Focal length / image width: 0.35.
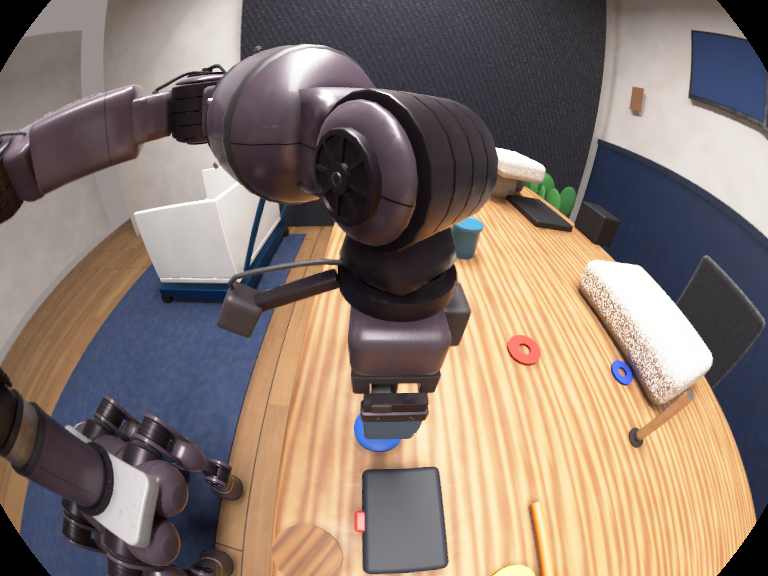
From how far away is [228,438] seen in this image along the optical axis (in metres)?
0.883

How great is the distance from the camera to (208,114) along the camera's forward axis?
0.134 meters

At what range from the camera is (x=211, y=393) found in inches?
40.85

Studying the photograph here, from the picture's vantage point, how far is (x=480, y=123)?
0.100 metres

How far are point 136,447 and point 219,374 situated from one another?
82.1 centimetres

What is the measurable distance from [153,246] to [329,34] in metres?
1.971

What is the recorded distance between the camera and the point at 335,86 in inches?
4.57

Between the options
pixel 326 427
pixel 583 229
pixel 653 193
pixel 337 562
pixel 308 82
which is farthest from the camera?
pixel 653 193

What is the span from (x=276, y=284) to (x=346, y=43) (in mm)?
1914

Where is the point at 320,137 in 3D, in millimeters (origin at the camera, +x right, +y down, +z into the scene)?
(-27, -65, 99)

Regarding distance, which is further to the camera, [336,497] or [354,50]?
[354,50]

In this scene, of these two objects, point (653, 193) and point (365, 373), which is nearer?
point (365, 373)

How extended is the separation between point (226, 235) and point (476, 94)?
2.100m

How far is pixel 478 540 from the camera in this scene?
0.640 feet

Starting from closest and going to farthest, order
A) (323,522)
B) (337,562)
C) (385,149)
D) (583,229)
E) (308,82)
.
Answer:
(385,149), (308,82), (337,562), (323,522), (583,229)

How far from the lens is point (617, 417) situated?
0.298m

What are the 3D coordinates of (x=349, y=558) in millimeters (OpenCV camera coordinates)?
(-38, 297, 181)

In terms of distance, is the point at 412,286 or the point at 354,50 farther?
the point at 354,50

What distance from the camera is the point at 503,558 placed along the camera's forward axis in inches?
6.69

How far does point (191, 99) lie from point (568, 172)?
2932 millimetres

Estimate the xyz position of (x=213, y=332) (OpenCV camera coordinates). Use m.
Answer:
(-1.012, 0.264, 1.336)

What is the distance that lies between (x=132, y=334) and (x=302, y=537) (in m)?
1.928

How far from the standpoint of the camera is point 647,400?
0.309 meters
